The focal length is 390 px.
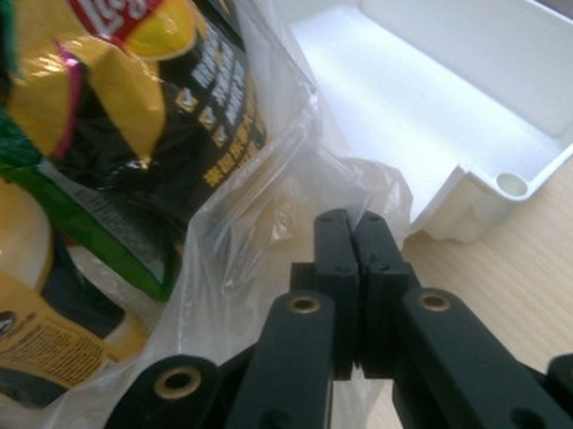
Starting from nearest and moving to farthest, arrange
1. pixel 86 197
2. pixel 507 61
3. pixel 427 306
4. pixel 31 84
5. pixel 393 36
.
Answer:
pixel 427 306 < pixel 31 84 < pixel 86 197 < pixel 507 61 < pixel 393 36

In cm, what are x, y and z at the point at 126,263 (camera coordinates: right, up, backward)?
(-8.4, -2.6, -21.0)

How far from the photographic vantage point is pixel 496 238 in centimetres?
26.4

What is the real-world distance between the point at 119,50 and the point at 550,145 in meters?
0.343

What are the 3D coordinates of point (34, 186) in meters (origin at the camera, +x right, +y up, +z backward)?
(-0.093, 0.010, -0.150)

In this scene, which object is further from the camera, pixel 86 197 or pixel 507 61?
pixel 507 61

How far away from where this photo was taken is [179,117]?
0.123 m

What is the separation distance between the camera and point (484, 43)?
0.331 meters

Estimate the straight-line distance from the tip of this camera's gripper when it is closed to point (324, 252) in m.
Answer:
0.026

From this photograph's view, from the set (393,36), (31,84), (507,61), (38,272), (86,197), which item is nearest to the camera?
(31,84)

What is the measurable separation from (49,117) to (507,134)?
0.336m

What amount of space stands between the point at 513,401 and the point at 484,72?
1.202 ft

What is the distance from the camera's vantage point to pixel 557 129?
0.315 m

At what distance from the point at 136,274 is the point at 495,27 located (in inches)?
13.28

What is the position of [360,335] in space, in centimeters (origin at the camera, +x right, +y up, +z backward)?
(1.6, -2.6, -8.2)

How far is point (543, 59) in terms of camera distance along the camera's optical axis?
0.301 meters

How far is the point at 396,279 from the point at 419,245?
0.633 ft

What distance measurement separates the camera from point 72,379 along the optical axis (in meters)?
0.162

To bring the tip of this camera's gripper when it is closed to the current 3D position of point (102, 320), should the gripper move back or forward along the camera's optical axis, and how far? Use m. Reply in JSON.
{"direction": "forward", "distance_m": 0.055}

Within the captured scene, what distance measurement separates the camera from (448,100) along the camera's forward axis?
0.343 metres

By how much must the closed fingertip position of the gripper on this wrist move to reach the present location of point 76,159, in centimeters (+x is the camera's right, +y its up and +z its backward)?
(-7.7, 2.3, -0.5)

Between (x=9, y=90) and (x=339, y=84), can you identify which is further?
(x=339, y=84)

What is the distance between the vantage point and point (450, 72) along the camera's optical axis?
36.6 cm

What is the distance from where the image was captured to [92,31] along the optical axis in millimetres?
103

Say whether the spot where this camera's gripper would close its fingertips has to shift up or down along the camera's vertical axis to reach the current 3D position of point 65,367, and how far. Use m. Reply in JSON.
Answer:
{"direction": "down", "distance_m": 0.052}

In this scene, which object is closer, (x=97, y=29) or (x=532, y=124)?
(x=97, y=29)

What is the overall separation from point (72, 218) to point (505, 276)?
252 mm
